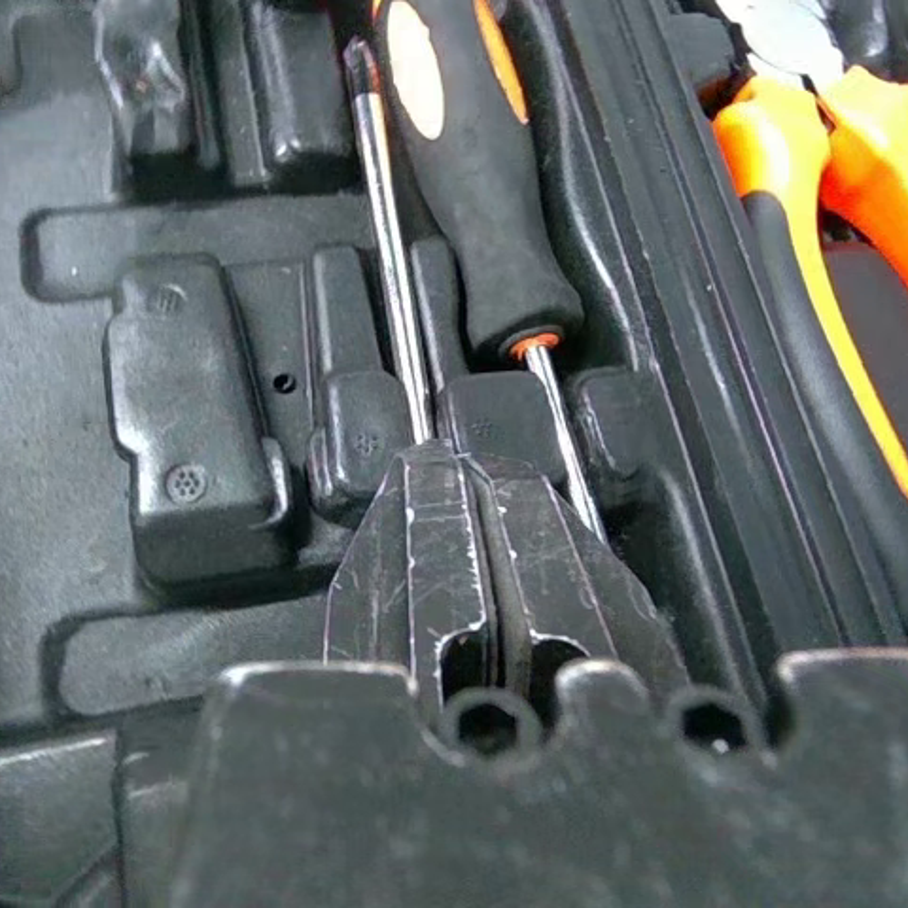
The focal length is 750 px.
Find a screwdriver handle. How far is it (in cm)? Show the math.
Pixel: (445, 61)
Edges: (421, 189), (534, 151)
Apparent size = √((534 - 421)² + (189 - 151)²) = 119 px
True size ≈ 2.1 cm
Depth = focal length × true size / apparent size = 750 × 2.1 / 119 = 13.2 cm
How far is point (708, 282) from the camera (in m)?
0.126
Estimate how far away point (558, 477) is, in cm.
11.6
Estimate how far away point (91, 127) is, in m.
0.141
